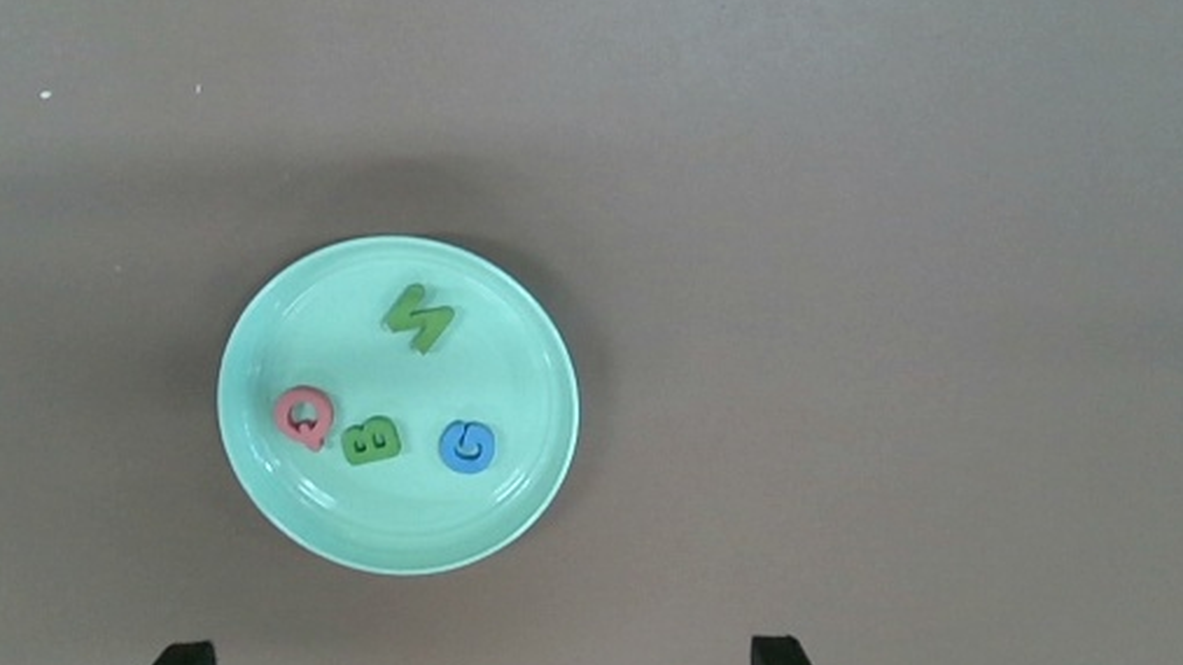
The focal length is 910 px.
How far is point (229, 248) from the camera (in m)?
0.498
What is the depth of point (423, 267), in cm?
49.4
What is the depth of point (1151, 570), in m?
0.549
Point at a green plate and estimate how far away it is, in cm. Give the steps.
Position in the image: (428, 444)
Edges: (218, 404), (577, 404)
Apparent size = 577 - 218 = 359 px
Physical size: about 19.8 cm
Distance from the camera = focal length * physical size / apparent size = 910 * 19.8 / 359 = 50.2 cm
